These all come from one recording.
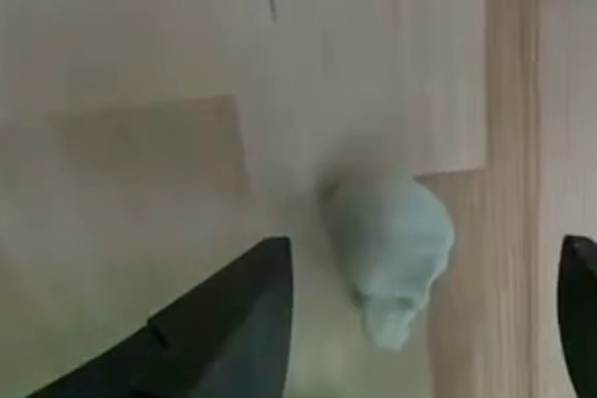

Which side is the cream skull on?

Right.

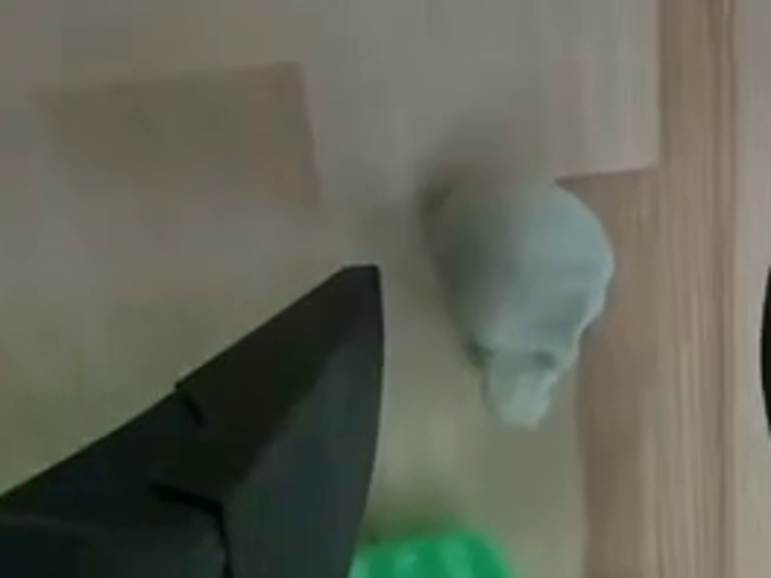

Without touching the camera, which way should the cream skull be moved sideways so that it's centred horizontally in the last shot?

Left.

